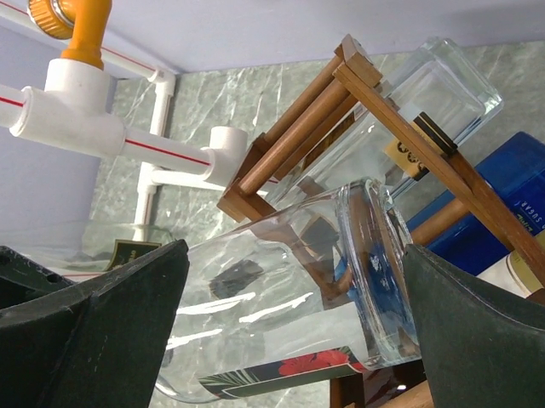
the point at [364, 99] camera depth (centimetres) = 19.8
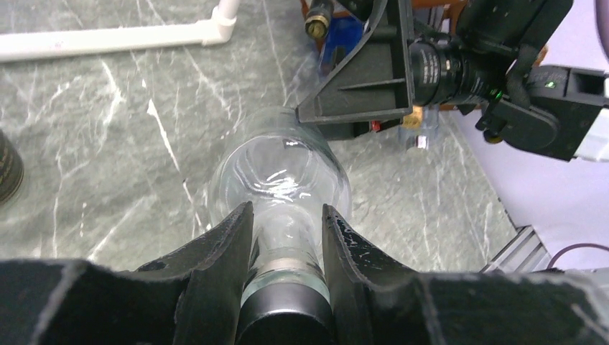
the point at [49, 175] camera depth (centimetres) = 31.1
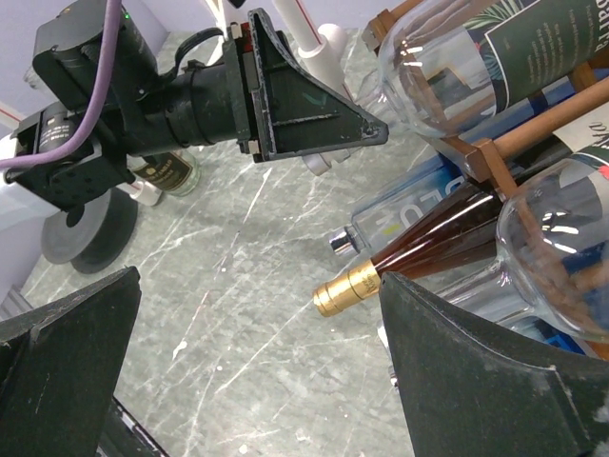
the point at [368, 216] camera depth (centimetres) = 42.7
